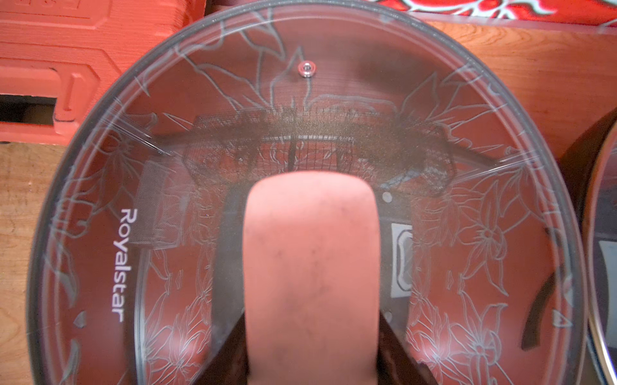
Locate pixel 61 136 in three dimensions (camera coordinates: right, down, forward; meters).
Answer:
(-0.196, -0.036, 0.168)

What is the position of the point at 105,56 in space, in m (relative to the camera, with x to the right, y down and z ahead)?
(-0.168, -0.099, 0.174)

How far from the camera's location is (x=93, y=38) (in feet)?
0.58

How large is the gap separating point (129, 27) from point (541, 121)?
42.1cm

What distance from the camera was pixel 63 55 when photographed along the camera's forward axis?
173 millimetres

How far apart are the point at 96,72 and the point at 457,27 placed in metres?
0.37

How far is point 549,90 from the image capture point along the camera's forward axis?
25.0 centimetres

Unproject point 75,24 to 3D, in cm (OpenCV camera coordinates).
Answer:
(-19.6, -12.5, 17.7)

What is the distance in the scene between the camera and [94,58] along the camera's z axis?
6.84 inches

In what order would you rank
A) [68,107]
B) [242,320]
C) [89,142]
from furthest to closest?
[68,107], [89,142], [242,320]

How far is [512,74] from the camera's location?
25.2 cm

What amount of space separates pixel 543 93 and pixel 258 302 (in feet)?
1.20

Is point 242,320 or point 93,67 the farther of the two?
point 93,67

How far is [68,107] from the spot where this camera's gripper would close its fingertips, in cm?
23.1

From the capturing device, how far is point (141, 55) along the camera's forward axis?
17.5 centimetres

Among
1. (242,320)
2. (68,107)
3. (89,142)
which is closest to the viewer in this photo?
(242,320)

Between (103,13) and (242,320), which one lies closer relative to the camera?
(242,320)

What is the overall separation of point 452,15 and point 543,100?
0.467 feet

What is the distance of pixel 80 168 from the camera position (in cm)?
11.6

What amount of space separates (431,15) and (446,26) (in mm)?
27

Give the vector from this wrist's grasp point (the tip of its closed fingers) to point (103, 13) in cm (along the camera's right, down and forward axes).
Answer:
(-17.5, -18.6, 8.4)

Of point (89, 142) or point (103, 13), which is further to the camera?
point (103, 13)

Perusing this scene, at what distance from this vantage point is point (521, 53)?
10.11 inches

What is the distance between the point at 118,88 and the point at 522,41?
40.4 centimetres

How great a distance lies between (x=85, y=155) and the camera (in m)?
0.12
